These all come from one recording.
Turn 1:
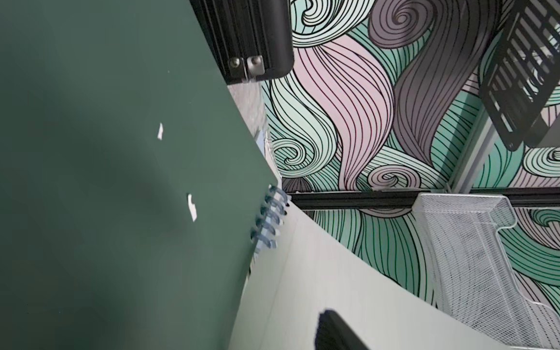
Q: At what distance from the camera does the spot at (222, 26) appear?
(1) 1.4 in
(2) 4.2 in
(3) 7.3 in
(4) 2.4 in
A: 3
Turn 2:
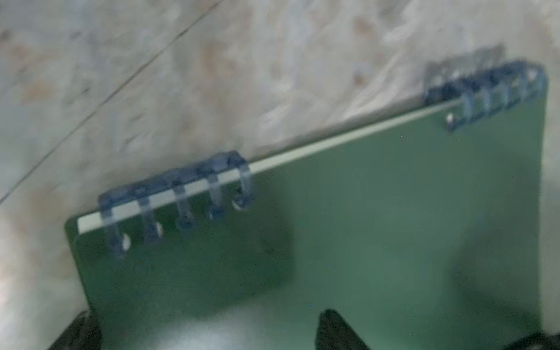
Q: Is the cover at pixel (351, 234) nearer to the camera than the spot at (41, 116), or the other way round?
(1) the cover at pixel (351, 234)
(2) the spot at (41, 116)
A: 2
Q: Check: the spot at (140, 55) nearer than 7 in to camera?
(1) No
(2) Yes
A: 2
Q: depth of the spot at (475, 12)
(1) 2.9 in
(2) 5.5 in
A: 2
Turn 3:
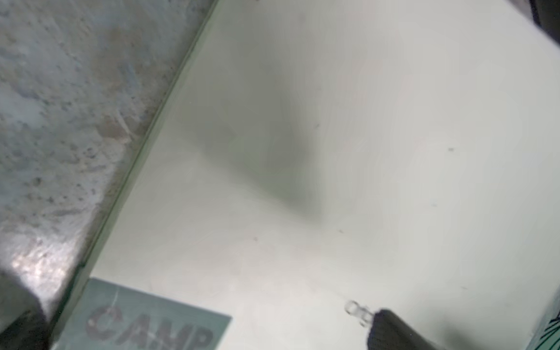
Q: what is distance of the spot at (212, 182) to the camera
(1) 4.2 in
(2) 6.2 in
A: 1
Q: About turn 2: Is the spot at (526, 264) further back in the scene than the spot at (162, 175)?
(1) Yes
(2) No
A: 1
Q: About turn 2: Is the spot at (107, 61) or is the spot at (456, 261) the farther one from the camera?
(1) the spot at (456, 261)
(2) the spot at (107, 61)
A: 1
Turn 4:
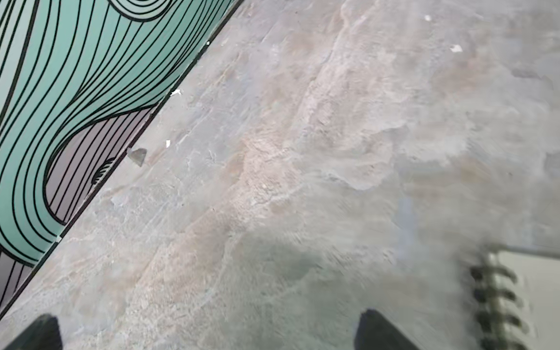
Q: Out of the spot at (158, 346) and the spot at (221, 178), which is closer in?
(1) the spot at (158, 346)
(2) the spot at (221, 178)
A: 1
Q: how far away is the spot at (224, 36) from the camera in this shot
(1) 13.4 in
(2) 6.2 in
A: 1
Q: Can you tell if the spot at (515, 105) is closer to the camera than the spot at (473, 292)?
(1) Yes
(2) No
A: 2
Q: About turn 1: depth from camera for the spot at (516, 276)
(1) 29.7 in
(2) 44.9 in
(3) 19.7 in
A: 1
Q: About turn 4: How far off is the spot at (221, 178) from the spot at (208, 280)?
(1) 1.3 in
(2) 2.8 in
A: 2
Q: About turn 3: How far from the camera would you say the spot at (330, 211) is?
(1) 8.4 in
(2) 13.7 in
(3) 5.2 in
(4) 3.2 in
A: 3
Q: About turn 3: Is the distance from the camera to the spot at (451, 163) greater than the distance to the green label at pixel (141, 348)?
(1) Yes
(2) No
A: 1
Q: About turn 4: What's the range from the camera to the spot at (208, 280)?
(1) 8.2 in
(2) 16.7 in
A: 1
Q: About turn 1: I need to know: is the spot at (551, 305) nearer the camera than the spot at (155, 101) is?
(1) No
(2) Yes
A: 1
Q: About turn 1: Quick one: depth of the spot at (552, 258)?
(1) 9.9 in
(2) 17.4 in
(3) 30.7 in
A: 3
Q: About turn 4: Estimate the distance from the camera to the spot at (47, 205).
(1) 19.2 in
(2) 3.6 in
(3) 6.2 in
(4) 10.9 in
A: 4
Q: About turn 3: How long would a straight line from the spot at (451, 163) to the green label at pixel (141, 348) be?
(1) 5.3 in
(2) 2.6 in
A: 1
